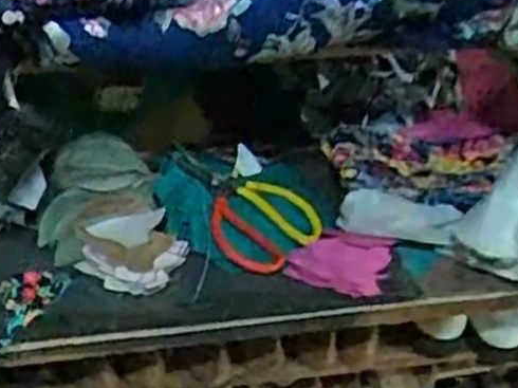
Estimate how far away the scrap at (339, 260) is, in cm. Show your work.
Opposite edges: (290, 252), (382, 277)
True size ~ 10.2 cm
Size in pixels = sqrt((382 - 290)**2 + (277 - 252)**2) = 95 px
Focal length ~ 840 px
Depth = focal length * true size / size in pixels = 840 * 10.2 / 95 = 90.2 cm
